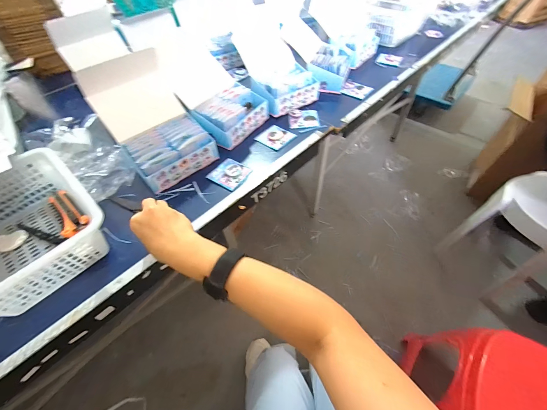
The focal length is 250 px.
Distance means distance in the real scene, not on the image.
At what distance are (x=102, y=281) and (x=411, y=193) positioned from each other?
1378mm

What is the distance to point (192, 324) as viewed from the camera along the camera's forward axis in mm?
1064

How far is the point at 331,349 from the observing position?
9.03 inches

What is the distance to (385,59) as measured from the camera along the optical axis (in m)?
0.781

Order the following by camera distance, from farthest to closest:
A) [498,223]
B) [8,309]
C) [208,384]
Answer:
[498,223] > [208,384] > [8,309]

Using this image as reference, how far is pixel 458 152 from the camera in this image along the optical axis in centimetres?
156.9

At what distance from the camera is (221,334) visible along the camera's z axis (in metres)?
1.041

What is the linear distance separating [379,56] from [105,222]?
89.1 centimetres

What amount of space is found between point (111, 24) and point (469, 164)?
1886mm

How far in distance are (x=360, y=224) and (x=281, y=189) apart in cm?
47.0

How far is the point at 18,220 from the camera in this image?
463mm

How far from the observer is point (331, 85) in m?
0.683

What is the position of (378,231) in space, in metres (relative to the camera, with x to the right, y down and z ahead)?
(0.526, 0.133, 1.259)

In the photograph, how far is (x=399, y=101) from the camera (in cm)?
142.2

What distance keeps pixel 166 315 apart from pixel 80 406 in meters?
0.368

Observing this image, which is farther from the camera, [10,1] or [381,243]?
[381,243]

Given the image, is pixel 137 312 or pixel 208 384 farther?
pixel 208 384

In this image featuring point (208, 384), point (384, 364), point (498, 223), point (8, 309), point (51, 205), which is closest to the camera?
point (384, 364)

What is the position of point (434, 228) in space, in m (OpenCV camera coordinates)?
(0.821, 0.120, 1.275)

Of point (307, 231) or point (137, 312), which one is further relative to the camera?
point (307, 231)

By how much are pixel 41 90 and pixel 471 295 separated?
5.963 ft

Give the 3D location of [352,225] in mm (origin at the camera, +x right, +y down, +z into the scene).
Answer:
(416, 109, 1318)

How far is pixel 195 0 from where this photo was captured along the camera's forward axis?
28.79 inches
